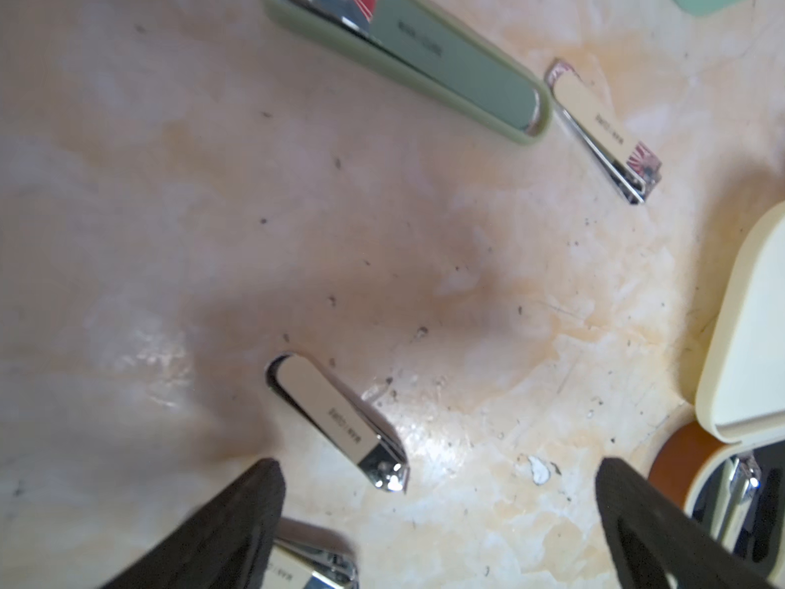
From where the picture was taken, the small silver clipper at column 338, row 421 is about 103 millimetres away.
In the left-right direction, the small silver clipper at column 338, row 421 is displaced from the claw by 30 millimetres to the left.
